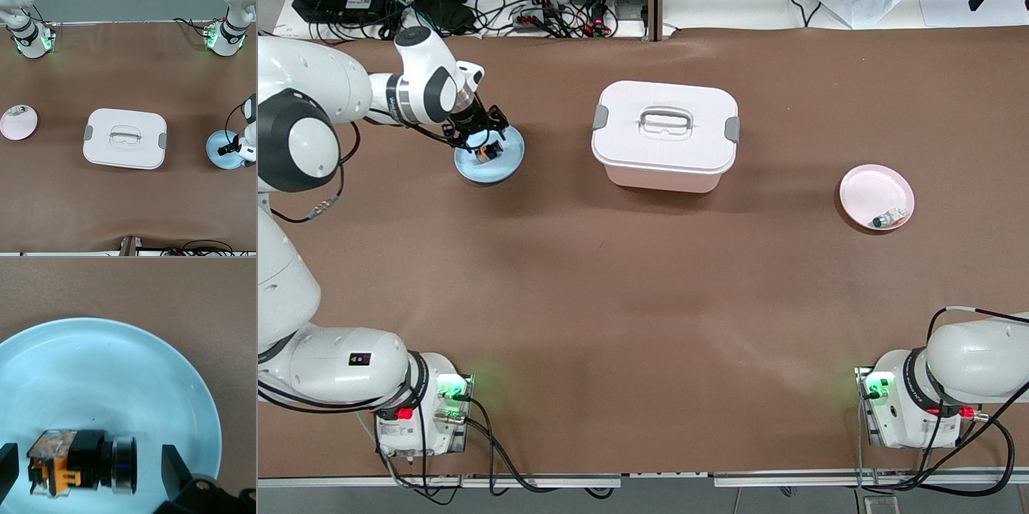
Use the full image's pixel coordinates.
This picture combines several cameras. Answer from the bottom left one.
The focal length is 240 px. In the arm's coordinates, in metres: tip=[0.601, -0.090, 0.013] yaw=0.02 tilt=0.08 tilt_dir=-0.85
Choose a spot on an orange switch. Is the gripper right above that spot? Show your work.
Orange switch: pixel (82, 461)
Going straight down, the gripper lands at: (89, 457)
Error right in the image ≈ -0.005 m
Error up in the image ≈ 0.006 m
Image right, in the arm's axes = (cos(yaw), sin(yaw)) = (cos(0.02), sin(0.02)) = (1.000, 0.020)
Image up, in the arm's axes = (-sin(yaw), cos(yaw)) = (-0.020, 1.000)
Move = error right × image right + error up × image up = -0.005 × (1.000, 0.020) + 0.006 × (-0.020, 1.000) = (-0.005, 0.006) m
New position = tip + move = (0.601, -0.090) + (-0.005, 0.006) = (0.596, -0.084) m
Distance to move = √((-0.005)² + 0.006²) = 0.008 m
Lined up (within 0.02 m)? 0.008 < 0.02, so yes
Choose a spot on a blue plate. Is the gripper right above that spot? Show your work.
Blue plate: pixel (84, 369)
Going straight down, the gripper lands at: (89, 457)
Error right in the image ≈ -0.002 m
Error up in the image ≈ 0.058 m
Image right, in the arm's axes = (cos(yaw), sin(yaw)) = (cos(0.02), sin(0.02)) = (1.000, 0.020)
Image up, in the arm's axes = (-sin(yaw), cos(yaw)) = (-0.020, 1.000)
Move = error right × image right + error up × image up = -0.002 × (1.000, 0.020) + 0.058 × (-0.020, 1.000) = (-0.003, 0.058) m
New position = tip + move = (0.601, -0.090) + (-0.003, 0.058) = (0.598, -0.032) m
Distance to move = √((-0.003)² + 0.058²) = 0.058 m
Lined up (within 0.02 m)? 0.058 ≥ 0.02, so no
